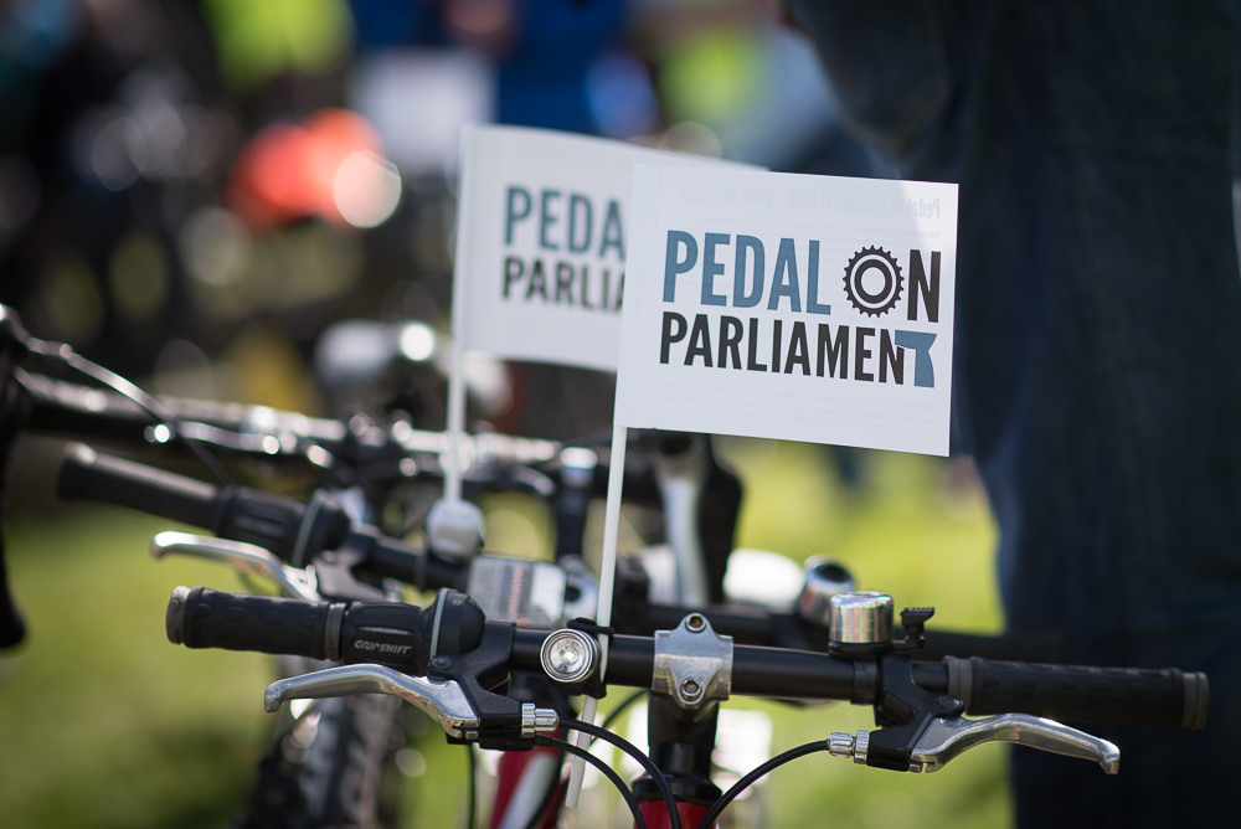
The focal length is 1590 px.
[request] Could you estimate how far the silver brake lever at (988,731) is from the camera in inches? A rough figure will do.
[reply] 33
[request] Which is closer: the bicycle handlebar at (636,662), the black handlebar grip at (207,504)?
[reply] bicycle handlebar
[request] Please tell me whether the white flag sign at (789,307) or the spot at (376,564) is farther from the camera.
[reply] spot at (376,564)
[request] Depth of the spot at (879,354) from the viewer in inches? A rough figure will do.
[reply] 35
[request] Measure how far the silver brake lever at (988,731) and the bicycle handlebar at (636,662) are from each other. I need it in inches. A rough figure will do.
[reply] 8
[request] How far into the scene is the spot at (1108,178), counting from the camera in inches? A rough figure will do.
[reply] 51
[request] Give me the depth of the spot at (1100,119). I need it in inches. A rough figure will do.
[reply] 51
